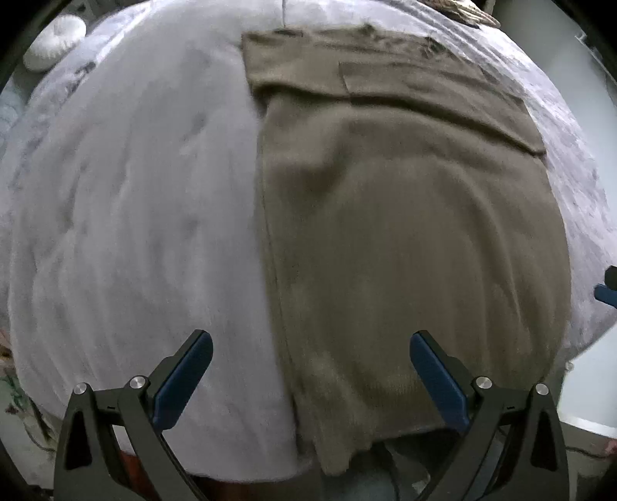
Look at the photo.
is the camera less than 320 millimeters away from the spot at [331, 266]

yes

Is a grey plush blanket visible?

yes

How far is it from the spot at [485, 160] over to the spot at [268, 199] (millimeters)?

Best guess: 246 millimeters.

